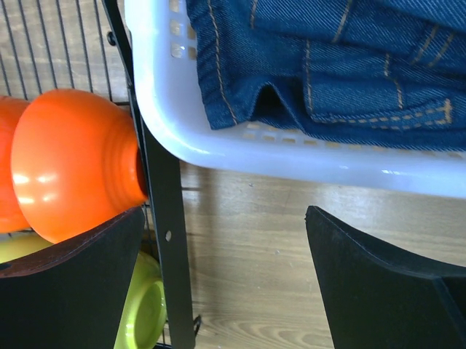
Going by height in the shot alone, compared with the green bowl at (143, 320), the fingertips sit higher.
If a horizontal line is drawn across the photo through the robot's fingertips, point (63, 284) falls below it.
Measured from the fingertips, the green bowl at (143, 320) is 0.14 m away.
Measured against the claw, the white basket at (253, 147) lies right.
